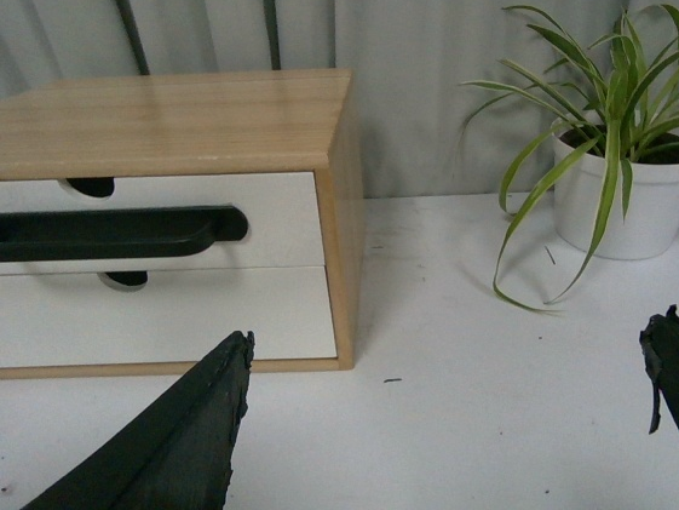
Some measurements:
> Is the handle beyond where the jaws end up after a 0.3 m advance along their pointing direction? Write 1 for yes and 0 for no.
0
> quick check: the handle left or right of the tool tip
left
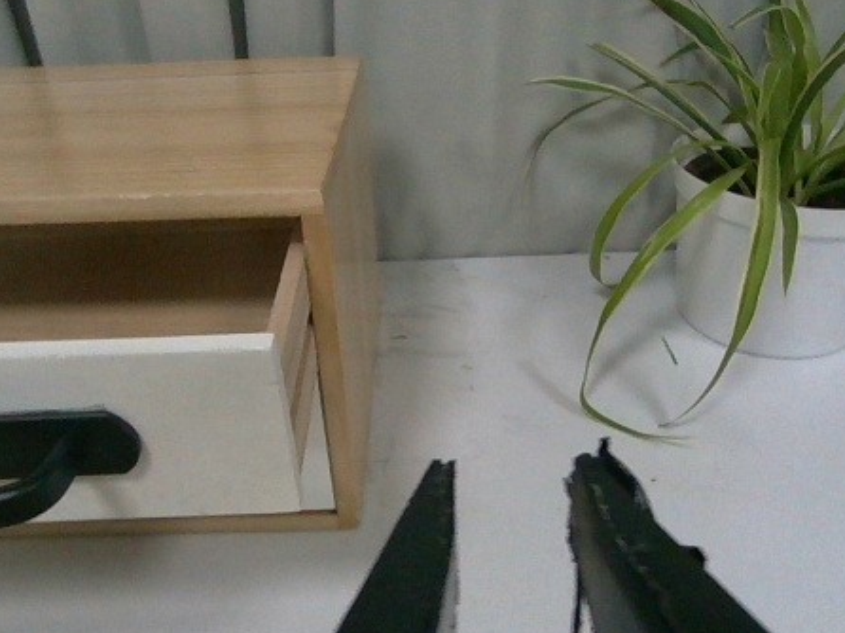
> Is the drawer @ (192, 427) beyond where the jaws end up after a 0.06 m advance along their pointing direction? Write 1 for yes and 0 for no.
1
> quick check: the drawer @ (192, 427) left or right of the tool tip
left
